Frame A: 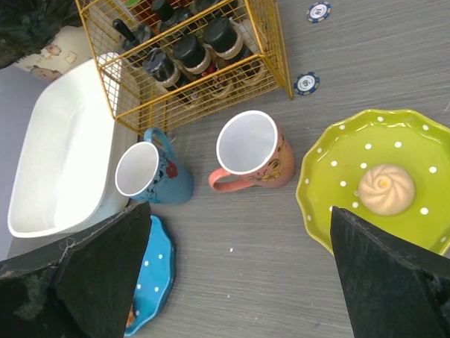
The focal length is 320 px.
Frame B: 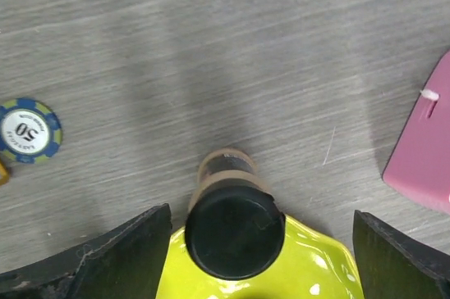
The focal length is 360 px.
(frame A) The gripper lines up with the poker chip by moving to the right.
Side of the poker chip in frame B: left.
